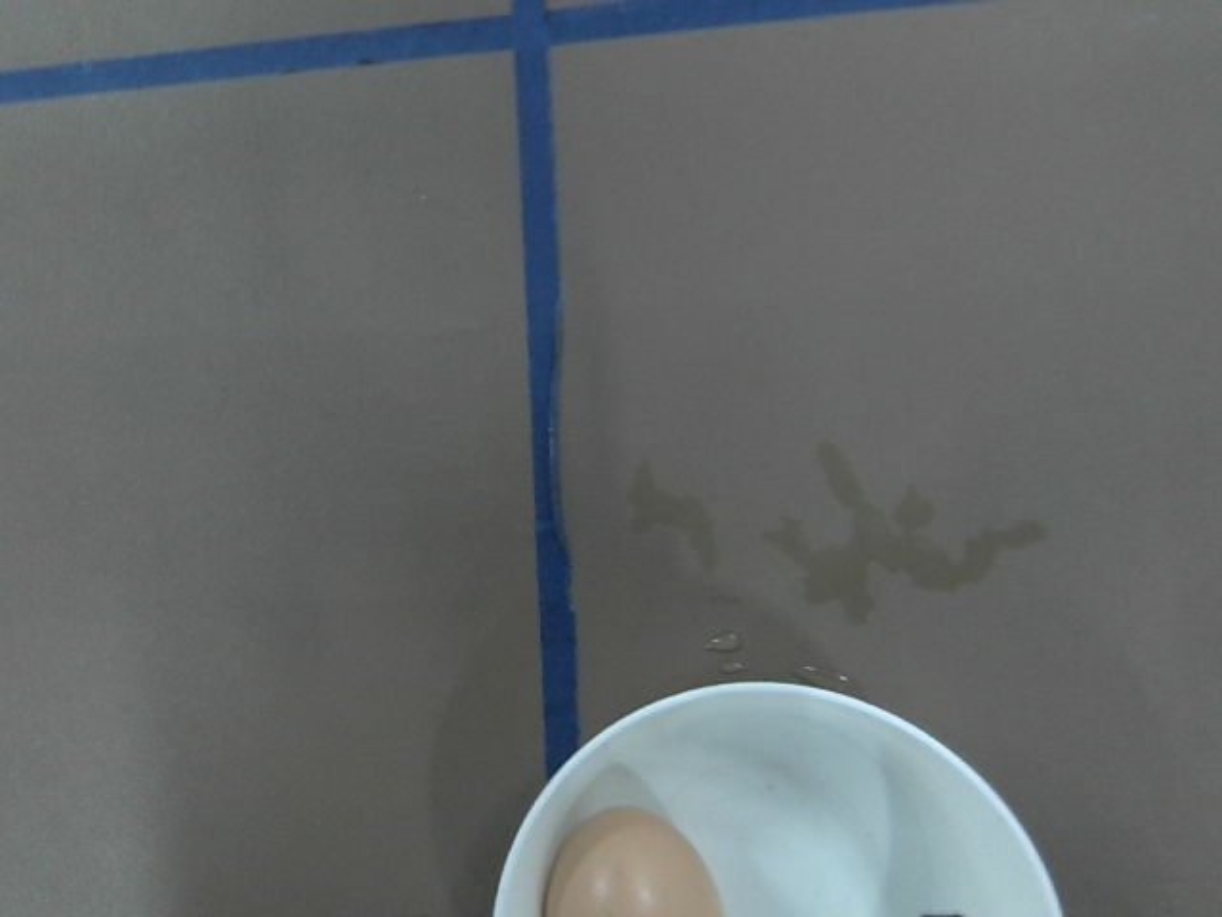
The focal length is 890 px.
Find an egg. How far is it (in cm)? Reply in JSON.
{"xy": [625, 864], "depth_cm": 20.9}
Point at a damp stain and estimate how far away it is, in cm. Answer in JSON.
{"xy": [659, 507], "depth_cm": 23.9}
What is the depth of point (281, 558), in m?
0.252
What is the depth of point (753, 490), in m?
0.236
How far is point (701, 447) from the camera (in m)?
0.238
